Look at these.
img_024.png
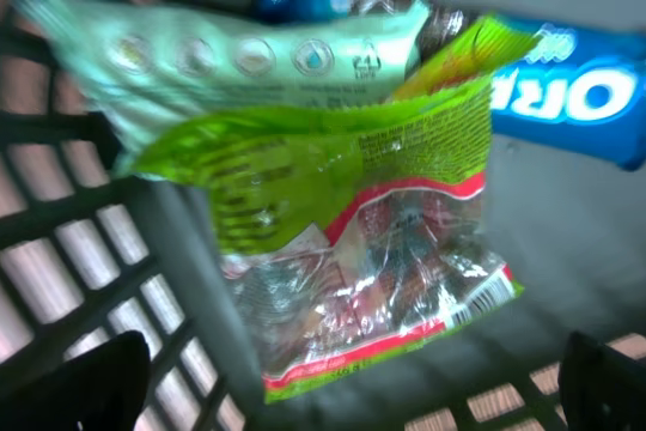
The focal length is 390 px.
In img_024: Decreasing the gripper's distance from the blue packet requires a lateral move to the right.
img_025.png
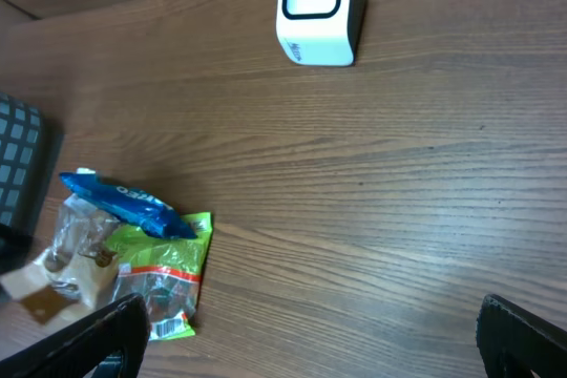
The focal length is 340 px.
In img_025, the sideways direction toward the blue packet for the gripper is left.
